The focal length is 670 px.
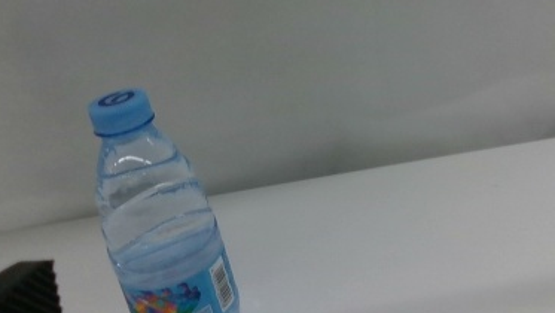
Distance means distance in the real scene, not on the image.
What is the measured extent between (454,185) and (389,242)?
0.296 feet

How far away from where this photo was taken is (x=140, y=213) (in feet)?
1.223

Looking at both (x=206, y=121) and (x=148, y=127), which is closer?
(x=148, y=127)

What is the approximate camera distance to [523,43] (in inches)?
22.65

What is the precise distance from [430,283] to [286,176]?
0.217 metres

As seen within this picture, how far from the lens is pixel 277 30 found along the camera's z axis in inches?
21.83

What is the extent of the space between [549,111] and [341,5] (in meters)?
0.222

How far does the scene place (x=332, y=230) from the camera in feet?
1.692

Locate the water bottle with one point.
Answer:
(161, 236)

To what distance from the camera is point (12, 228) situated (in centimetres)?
62.8

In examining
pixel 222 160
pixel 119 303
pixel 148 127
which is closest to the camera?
pixel 148 127

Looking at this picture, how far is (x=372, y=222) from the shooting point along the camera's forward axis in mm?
513

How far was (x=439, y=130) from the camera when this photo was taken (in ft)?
1.986

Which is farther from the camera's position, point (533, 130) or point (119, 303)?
point (533, 130)

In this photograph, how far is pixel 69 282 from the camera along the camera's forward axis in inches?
20.82

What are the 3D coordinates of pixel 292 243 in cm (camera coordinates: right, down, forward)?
(1.1, 6.6, 51.0)

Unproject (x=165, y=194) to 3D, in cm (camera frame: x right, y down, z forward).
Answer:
(-6.1, 2.1, 37.4)

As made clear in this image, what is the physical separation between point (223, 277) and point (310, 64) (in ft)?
0.753
